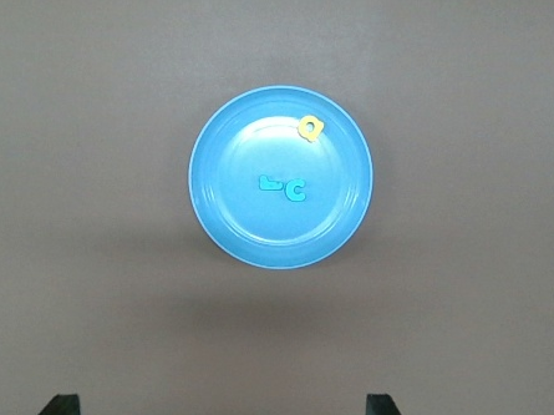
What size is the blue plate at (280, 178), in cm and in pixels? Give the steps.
Real span ≈ 19.6 cm
Edges: (280, 86), (280, 268)
Span in pixels = 268 - 86 = 182 px
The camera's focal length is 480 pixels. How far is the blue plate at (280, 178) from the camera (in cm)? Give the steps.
Depth = focal length * real span / span in pixels = 480 * 19.6 / 182 = 51.7 cm
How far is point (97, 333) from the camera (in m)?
0.573
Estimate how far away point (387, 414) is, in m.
0.132
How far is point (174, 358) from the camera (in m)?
0.577
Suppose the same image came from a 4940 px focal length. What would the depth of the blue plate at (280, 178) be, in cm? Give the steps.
Depth = focal length * real span / span in pixels = 4940 * 19.6 / 182 = 532.0 cm
